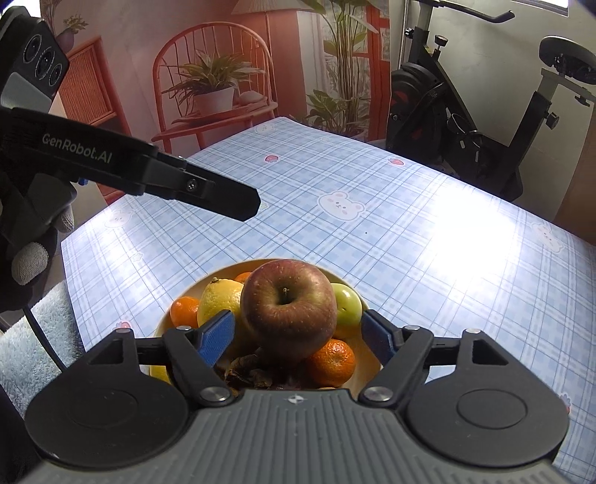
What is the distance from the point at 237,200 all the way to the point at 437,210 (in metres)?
0.313

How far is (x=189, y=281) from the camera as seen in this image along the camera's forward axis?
0.300m

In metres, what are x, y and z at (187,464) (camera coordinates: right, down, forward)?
(-0.019, 0.038, 0.034)

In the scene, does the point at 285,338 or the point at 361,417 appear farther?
the point at 285,338

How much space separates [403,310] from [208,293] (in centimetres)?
17.7

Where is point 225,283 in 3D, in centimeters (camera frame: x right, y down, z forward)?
(-5.6, 3.0, 21.9)

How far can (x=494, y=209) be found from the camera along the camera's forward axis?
33.7 cm

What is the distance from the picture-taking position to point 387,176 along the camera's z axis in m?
0.418

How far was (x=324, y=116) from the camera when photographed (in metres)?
1.020

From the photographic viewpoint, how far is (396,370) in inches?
2.65

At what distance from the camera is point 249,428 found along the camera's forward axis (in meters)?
0.046

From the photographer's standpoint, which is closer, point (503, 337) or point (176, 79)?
point (503, 337)

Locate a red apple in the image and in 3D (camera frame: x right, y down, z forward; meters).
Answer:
(288, 302), at (-0.003, 0.029, 0.143)

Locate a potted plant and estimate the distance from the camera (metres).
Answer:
[212, 97], 0.832 metres

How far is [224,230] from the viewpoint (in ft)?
1.166

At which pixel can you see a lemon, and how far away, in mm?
[219,301], 204 mm

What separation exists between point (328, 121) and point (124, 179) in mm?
1081

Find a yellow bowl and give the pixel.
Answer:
[351,384]

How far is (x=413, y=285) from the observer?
264 mm

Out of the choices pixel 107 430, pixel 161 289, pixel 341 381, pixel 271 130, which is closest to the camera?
pixel 107 430

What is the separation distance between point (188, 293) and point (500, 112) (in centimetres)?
134.9
